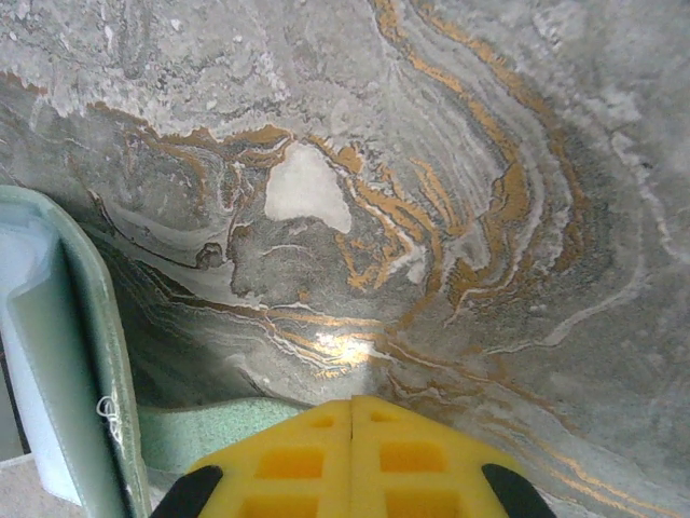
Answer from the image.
### distance from camera to the spot at pixel x=409, y=419, in centimeters? A rough figure will do.
Estimated at 8 centimetres.

### How far does the spot at pixel x=350, y=114 lie from the point of view of this shot, in centimeters? A rough figure will do.
About 8 centimetres from the camera.

### nearer the camera? the spot at pixel x=166, y=373 or the spot at pixel x=490, y=135
The spot at pixel x=490, y=135 is in front.

### Give me the depth of the spot at pixel x=439, y=210. Use centimeters. A rough figure will do.
Its depth is about 8 centimetres.

### how far away is the spot at pixel x=431, y=465 from the camera in this shot
Use centimeters. A rough figure will do.
It's 7 centimetres away.

